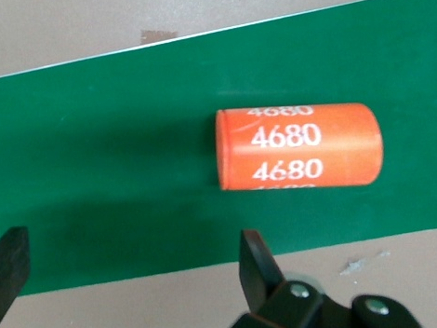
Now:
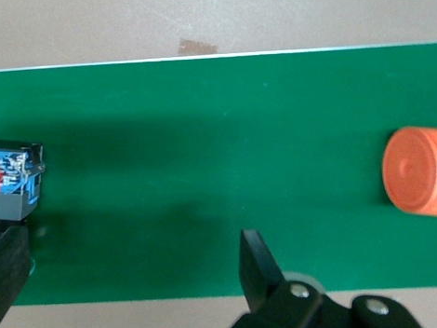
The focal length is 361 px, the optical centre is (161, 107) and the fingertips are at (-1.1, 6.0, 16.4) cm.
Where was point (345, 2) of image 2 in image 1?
out of view
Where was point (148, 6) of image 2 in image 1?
[106, 4]
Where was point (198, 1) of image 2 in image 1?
out of view
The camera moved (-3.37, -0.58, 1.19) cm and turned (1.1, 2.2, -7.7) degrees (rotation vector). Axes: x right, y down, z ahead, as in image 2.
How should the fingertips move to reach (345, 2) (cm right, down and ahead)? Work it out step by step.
Match in image 1: out of view, so can't triangulate
Depth by eye ≈ 26.8 cm
Right of the camera ≈ 13.8 cm
Down from the camera ≈ -7.9 cm
From the fingertips = (right, down, depth) - fingertips = (13.8, -7.9, 26.8) - (-1.1, 6.0, 16.4) = (14.9, -13.9, 10.4) cm
If I closed now, would that point be between the fingertips? no
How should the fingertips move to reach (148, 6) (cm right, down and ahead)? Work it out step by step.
Match in image 1: (106, 4)
Lens distortion: small
Corrected for the turn = (106, 4) rotated by (-1.1, -2.2, 7.7) degrees = (106, 4)
Disparity in x = 106 - 148 = -42 px
Pixels from centre = 106 - 161 = -55 px
Depth = (focal length * move right - pixels from centre * move ahead) / disparity = (361 * (-3.37) - (-55) * 1.19) / (-42) = (-1216.57 - (-65.45)) / (-42) = -1151.12 / (-42) = 27.4 cm
Right of the camera = (x - centre x) * depth / focal length = (148 - 161) * 27.4 / 361 = -1.0 cm
Down from the camera = (y - centre y) * depth / focal length = (6 - 107) * 27.4 / 361 = -7.7 cm
From the fingertips = (right, down, depth) - fingertips = (-1.0, -7.7, 27.4) - (-1.1, 6.0, 16.4) = (0.1, -13.7, 11.0) cm
If I closed now, would that point be between the fingertips? no
